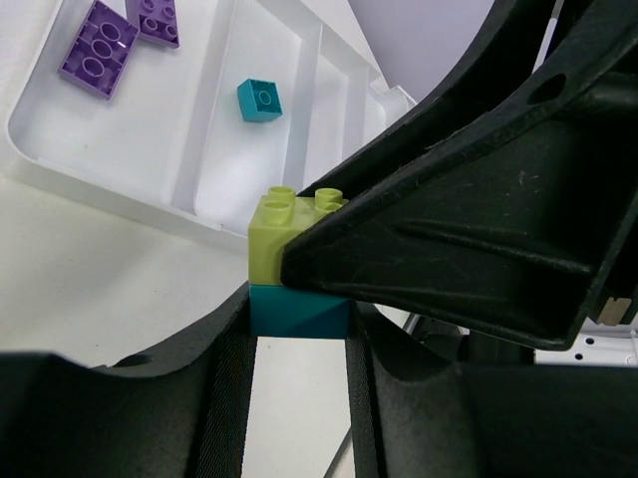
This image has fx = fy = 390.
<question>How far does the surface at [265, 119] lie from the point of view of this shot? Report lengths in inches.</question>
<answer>14.5 inches.</answer>
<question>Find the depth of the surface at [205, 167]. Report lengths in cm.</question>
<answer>32.6 centimetres.</answer>
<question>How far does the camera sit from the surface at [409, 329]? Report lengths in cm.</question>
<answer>50.6 centimetres.</answer>
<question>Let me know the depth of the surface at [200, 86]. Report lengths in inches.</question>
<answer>13.1 inches.</answer>
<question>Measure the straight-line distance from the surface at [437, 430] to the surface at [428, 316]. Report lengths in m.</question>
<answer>0.065 metres.</answer>
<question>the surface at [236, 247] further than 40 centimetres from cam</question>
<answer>No.</answer>
